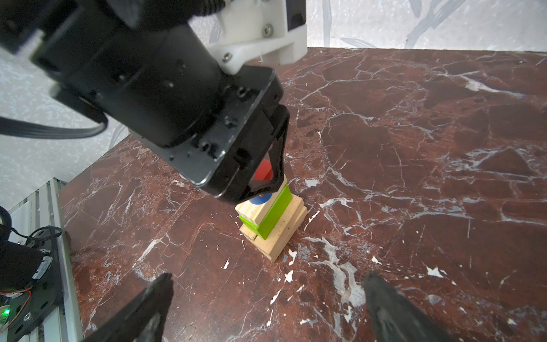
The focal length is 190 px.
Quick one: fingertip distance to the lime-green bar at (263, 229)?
4.7 in.
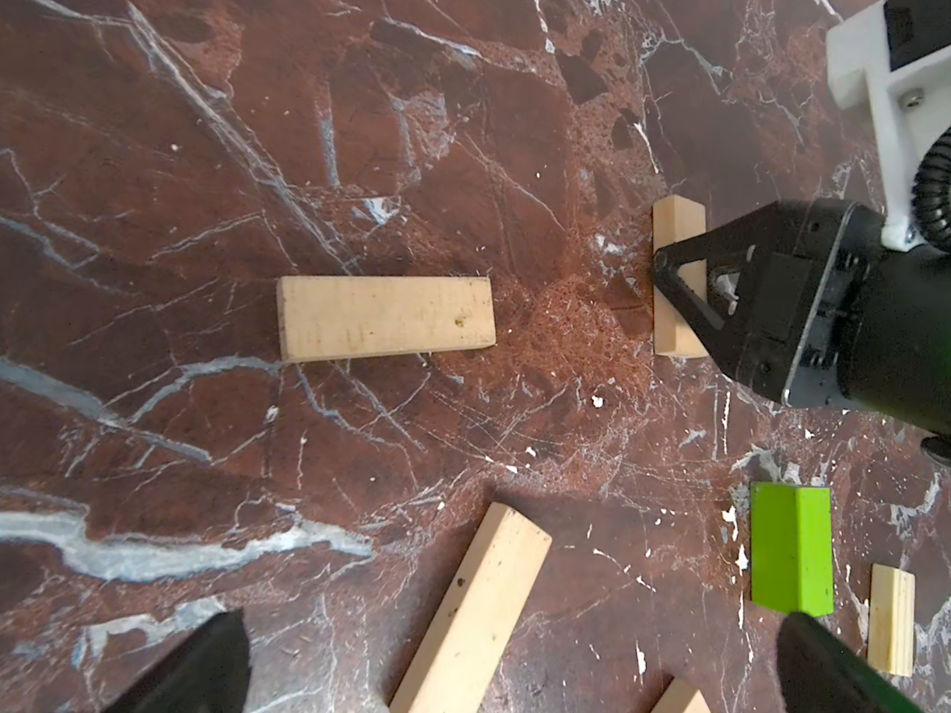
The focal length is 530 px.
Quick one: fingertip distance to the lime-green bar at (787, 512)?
9.2 in.
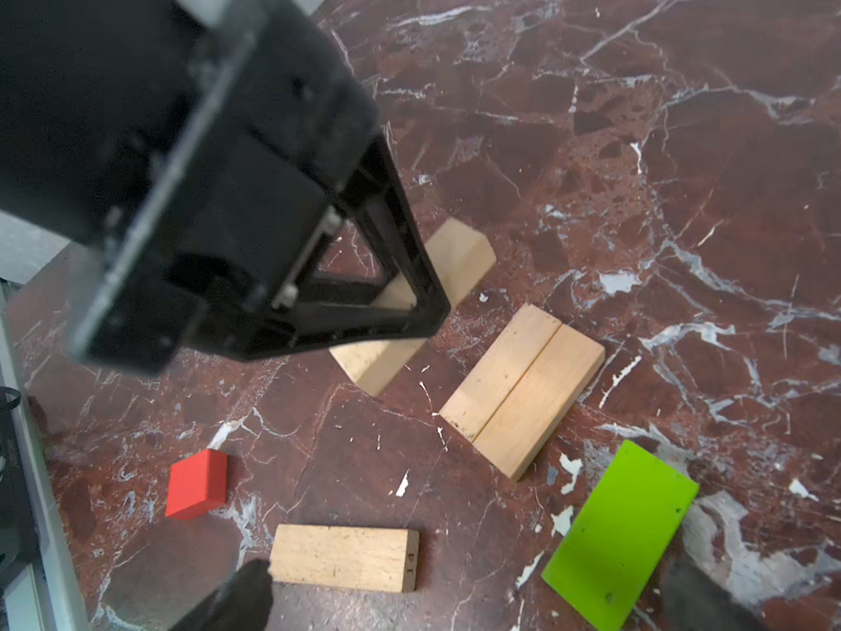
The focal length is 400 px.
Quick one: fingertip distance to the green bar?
3.0 in.
